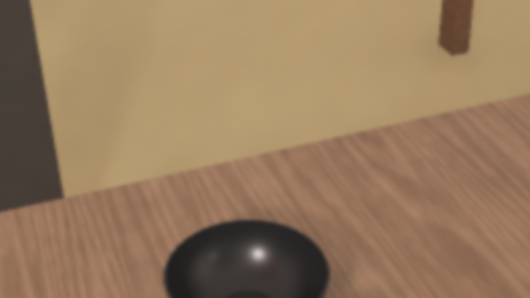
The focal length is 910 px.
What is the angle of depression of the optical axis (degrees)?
34

